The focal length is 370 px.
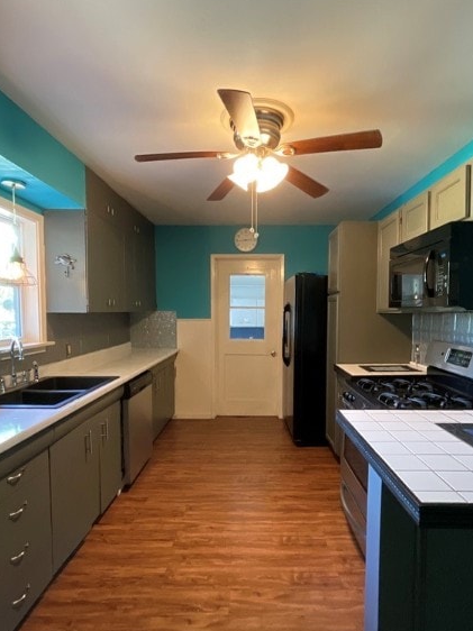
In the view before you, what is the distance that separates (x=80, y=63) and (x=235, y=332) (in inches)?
138

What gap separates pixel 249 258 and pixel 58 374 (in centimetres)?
269

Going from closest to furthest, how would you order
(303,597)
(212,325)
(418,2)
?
(418,2) → (303,597) → (212,325)

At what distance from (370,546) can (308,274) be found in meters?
2.79

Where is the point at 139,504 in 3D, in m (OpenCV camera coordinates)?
(-0.69, 1.36, 2.62)

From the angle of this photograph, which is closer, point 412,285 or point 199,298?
point 412,285

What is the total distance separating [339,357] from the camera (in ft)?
10.8

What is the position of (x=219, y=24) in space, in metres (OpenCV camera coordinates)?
(-0.06, -1.10, 1.47)

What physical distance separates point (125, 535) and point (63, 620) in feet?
2.10

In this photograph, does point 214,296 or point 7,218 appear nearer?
point 7,218

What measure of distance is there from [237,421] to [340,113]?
11.7 ft

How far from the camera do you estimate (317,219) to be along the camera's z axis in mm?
4443

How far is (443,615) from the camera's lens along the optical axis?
45.7 inches

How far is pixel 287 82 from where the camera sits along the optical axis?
180cm

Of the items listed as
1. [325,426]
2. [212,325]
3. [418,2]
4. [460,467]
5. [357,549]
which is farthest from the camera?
[212,325]

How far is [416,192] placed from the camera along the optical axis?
3216 mm

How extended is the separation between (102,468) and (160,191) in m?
2.34

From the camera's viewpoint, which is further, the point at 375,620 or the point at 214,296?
the point at 214,296

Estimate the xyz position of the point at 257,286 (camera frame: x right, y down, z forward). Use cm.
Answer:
(28, -36, 485)

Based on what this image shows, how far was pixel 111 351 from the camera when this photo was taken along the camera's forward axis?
409cm

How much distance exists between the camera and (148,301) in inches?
177

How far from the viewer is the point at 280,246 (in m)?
4.72

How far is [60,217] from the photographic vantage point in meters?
2.96
